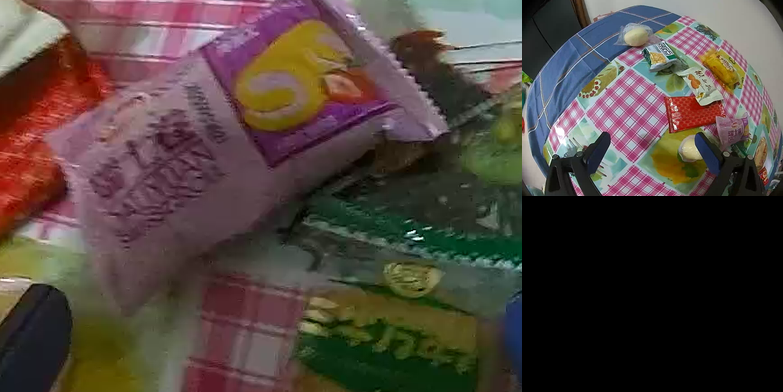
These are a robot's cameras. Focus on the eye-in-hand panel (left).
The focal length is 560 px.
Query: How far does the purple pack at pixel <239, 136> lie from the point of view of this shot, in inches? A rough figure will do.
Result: 6 inches from the camera.
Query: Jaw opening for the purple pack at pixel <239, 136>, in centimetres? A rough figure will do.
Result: Close to 5 centimetres.
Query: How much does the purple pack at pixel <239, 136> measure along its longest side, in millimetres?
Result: around 102 millimetres
